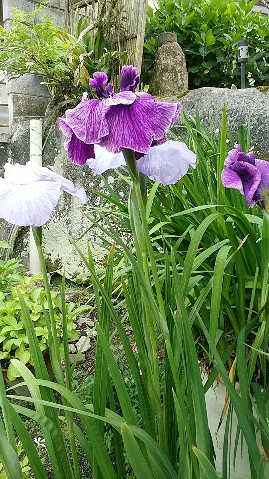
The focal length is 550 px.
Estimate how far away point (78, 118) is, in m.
0.760
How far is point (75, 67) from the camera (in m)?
2.118
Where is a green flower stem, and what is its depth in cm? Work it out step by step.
Pixel: (147, 252)
Opposite edges: (132, 151), (163, 448)
Apparent size = sqrt((163 - 132)**2 + (448 - 151)**2) = 299 px
True size ~ 43.7 cm
Distance from the camera = focal length * true size / apparent size = 550 * 43.7 / 299 = 80.4 cm
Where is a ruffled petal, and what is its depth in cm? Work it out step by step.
Pixel: (137, 122)
Opposite edges: (99, 142), (180, 108)
Apparent size = sqrt((180 - 99)**2 + (142 - 108)**2) = 88 px
True size ~ 12.2 cm
Distance from the camera = focal length * true size / apparent size = 550 * 12.2 / 88 = 76.2 cm
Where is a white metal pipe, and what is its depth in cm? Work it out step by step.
Pixel: (38, 161)
Opposite edges: (33, 272), (36, 119)
Apparent size = sqrt((36 - 33)**2 + (272 - 119)**2) = 153 px
True size ~ 60.7 cm
Distance from the camera = focal length * true size / apparent size = 550 * 60.7 / 153 = 218.2 cm
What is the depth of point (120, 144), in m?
0.748
